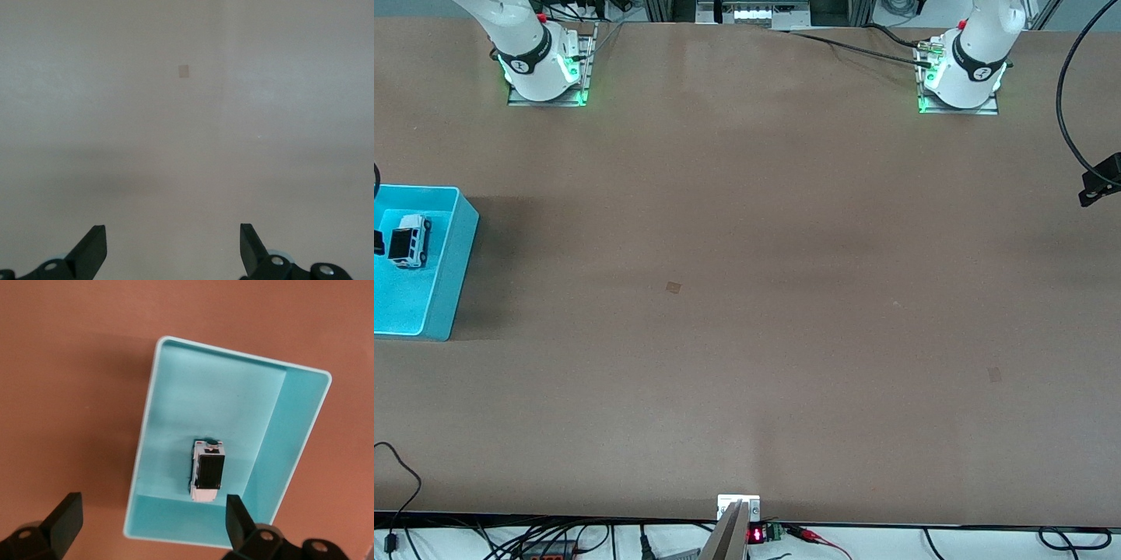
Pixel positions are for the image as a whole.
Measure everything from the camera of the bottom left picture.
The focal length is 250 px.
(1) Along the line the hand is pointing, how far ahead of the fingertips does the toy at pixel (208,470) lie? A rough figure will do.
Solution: 0.25 m
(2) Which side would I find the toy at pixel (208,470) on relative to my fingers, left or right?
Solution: Right
